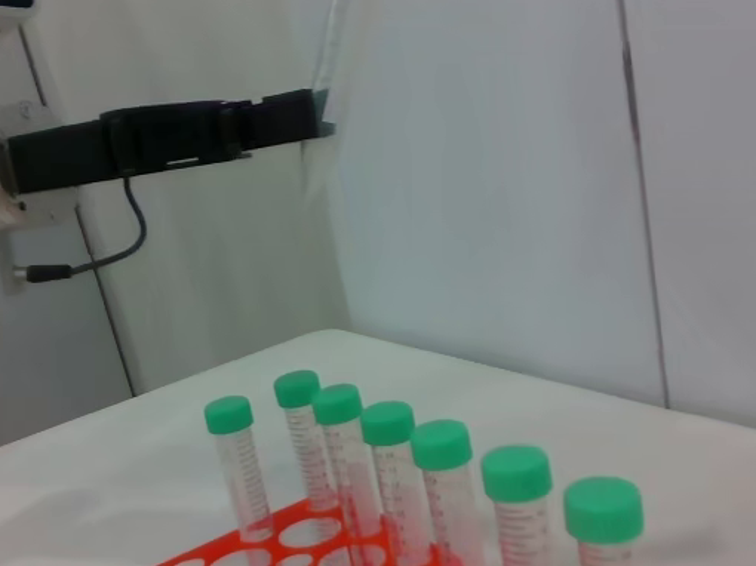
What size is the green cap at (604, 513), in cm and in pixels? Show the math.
Real span ≈ 2.1 cm
Endpoints: (604, 477), (604, 544)
Apparent span = 544 - 477 = 67 px
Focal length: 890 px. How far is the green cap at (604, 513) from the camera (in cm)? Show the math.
Depth = focal length × real span / apparent span = 890 × 2.1 / 67 = 27.9 cm
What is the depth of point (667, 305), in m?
0.579
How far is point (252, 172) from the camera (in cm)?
132.4
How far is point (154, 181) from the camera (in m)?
1.631
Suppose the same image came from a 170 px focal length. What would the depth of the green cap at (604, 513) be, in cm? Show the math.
Depth = focal length × real span / apparent span = 170 × 2.1 / 67 = 5.3 cm
